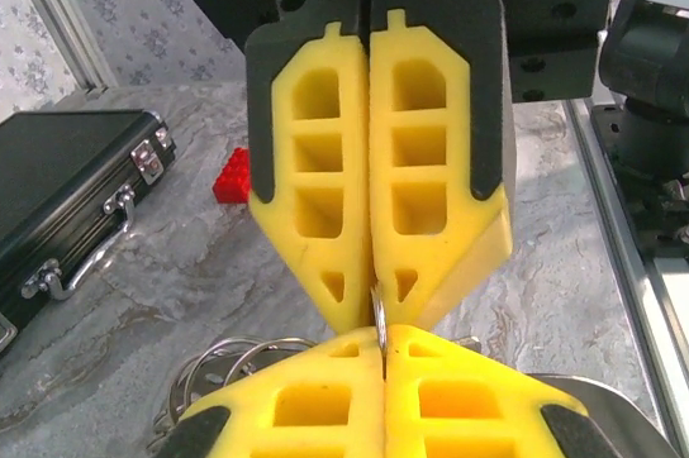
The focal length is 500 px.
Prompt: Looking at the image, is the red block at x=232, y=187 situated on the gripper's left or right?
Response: left

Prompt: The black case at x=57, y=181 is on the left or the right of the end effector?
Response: left

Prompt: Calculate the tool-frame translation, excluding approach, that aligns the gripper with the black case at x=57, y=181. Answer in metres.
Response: left by 0.279 m and down by 0.122 m

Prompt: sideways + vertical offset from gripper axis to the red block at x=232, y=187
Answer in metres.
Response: left by 0.140 m and down by 0.147 m

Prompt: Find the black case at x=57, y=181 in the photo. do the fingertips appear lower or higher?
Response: lower

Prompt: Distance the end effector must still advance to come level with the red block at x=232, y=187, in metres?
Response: about 0.346 m

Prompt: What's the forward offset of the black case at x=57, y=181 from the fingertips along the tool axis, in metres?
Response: about 0.308 m

